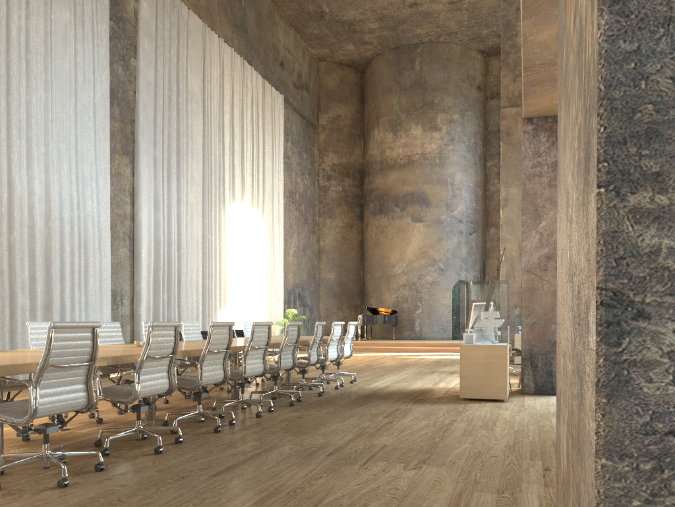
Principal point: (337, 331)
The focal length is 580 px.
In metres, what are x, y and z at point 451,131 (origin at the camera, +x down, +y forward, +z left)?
(-7.61, 21.96, -4.31)

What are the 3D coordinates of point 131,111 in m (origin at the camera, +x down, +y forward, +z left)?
(-4.70, 12.38, 4.40)

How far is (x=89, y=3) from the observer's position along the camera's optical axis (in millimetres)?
10936

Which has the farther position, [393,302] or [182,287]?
[393,302]

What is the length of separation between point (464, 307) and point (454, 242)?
51.4 feet

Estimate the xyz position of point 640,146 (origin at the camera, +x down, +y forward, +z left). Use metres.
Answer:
(-0.24, 0.76, -0.40)

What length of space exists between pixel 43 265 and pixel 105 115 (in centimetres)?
343

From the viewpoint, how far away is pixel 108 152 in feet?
37.7

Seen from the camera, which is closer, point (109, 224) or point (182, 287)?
point (109, 224)

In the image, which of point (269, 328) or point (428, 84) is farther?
point (428, 84)

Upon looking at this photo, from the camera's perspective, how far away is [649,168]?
2.48 feet

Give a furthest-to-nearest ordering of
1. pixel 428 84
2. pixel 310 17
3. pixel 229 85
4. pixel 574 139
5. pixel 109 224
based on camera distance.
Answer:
pixel 428 84 → pixel 310 17 → pixel 229 85 → pixel 109 224 → pixel 574 139

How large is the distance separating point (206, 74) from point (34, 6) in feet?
18.2

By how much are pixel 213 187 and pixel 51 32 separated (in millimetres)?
5613

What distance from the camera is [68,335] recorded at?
145 inches

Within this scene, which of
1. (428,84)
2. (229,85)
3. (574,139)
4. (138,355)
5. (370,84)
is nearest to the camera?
(574,139)

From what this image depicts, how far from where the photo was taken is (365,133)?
2396 cm

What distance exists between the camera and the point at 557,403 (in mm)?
1745

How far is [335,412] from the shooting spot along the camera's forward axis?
6.50m

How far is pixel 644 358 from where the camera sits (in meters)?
0.76

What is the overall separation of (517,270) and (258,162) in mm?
8485

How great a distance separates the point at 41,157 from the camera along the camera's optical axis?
9928 millimetres

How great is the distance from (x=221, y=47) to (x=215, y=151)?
2.89 meters
